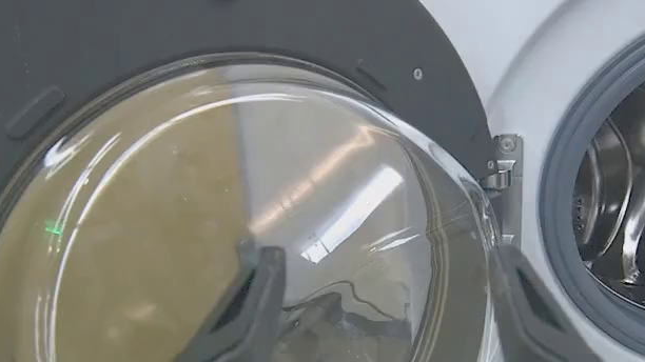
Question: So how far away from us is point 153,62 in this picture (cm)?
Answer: 26.6 cm.

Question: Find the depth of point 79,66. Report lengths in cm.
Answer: 25.3 cm.

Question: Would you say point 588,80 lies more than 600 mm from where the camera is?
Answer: No.

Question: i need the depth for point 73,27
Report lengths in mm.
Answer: 250 mm.

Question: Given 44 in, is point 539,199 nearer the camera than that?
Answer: Yes.

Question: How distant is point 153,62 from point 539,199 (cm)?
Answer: 35.2 cm.

